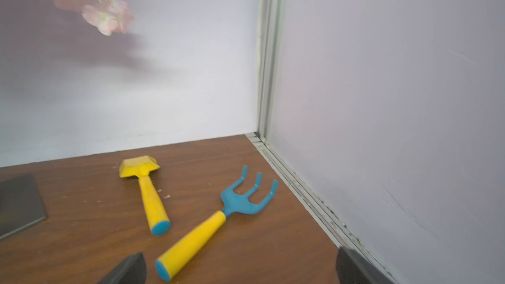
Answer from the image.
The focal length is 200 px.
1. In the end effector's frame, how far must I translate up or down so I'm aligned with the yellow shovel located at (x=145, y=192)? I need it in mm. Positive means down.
119
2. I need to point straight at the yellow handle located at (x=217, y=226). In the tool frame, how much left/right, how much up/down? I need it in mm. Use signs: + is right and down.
(-23, 135)
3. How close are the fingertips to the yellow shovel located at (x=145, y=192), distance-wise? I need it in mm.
276
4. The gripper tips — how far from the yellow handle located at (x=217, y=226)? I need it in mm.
203
